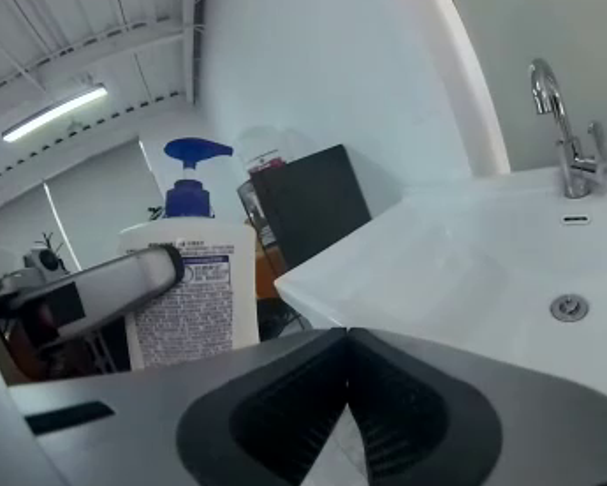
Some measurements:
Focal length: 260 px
How far from the camera would you say the surface at (x=563, y=13) is? Reply in plain English.
Answer: It's 260 mm away.
The surface at (x=117, y=115) vs the surface at (x=402, y=213): is the first one farther from the camera? Write 1 for yes and 0 for no.
Answer: 1
what is distance between the surface at (x=243, y=113) and the surface at (x=563, y=13)
Reply in plain English.
Answer: Best guess: 1917 mm.
More than 1300 mm between the camera and the surface at (x=132, y=145)? Write 1 for yes and 0 for no.
Answer: 1
is the surface at (x=504, y=150) more distant from the lens than the surface at (x=243, y=113)
Write 1 for yes and 0 for no.
Answer: 0
Check whether the distance from the camera to the surface at (x=317, y=143) exceeds 500 mm. Write 1 for yes and 0 for no.
Answer: 1
